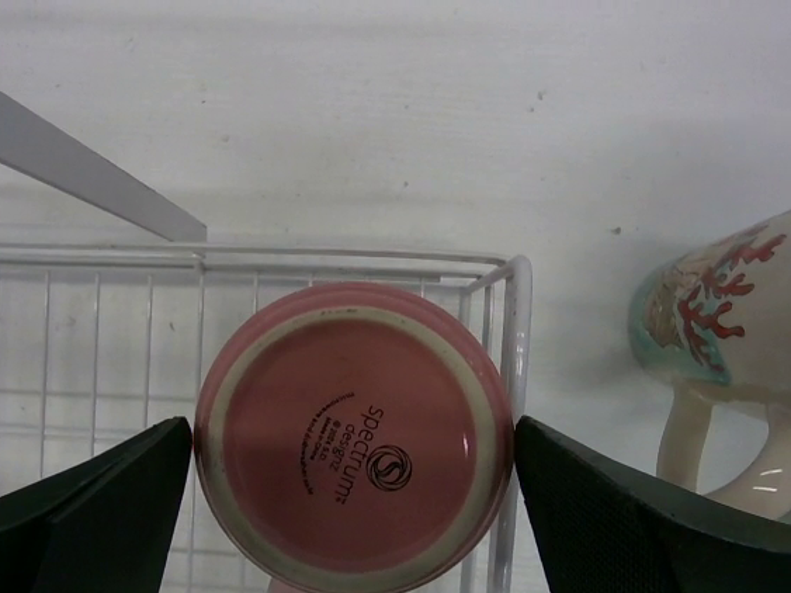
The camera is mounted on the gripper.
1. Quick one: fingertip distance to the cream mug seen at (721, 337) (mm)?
148 millimetres
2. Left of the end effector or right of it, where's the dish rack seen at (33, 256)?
left
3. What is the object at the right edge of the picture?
It is a mug with a red coral design.
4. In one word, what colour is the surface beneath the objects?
White
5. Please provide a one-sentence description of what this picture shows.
A dark gripper holds a pink ceramic item with its base facing the camera above a white wire rack, with a coral-patterned mug to the right.
